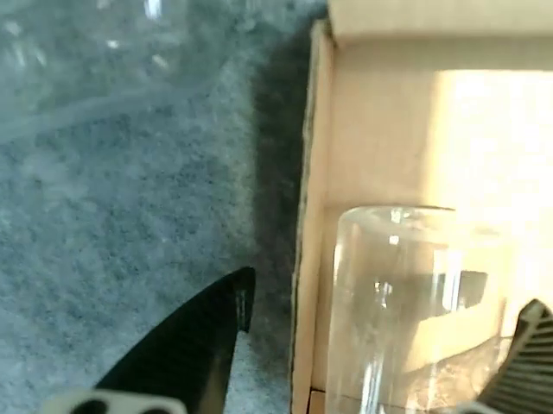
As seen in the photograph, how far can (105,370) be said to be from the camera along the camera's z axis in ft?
0.575

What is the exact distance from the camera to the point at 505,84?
0.326ft

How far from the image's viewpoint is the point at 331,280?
0.130m

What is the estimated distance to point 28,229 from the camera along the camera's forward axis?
0.146 metres

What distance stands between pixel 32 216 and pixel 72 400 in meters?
0.097

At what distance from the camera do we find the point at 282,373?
0.523ft

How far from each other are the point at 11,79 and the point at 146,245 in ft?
0.219

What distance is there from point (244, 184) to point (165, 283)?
0.054 metres

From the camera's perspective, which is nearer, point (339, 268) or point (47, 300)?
point (339, 268)

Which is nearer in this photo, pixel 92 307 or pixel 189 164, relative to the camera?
pixel 189 164

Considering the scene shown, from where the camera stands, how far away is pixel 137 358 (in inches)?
3.36

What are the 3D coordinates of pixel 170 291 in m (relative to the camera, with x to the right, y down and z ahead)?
(-0.044, 0.032, 0.149)

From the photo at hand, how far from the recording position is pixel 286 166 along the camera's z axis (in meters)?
0.120

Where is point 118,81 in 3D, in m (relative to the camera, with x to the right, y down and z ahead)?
(-0.049, -0.037, 0.116)

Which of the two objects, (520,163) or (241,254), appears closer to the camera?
(520,163)

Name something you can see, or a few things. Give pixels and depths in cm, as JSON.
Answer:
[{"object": "cardboard box", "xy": [381, 96], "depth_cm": 10.6}]

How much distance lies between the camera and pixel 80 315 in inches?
6.37
